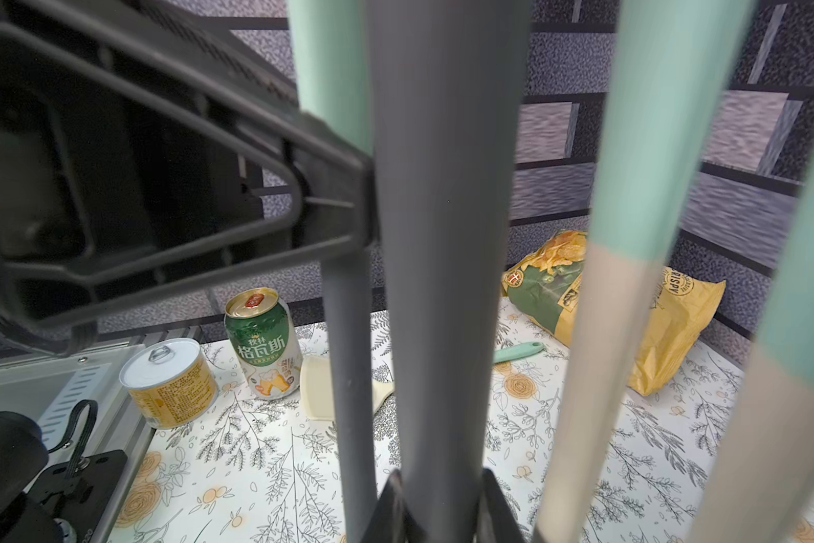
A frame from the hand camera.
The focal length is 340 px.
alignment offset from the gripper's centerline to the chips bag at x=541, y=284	14.4 cm right, 11.7 cm down.
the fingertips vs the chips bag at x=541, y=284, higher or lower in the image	Lower.
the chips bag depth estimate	47.9 cm.
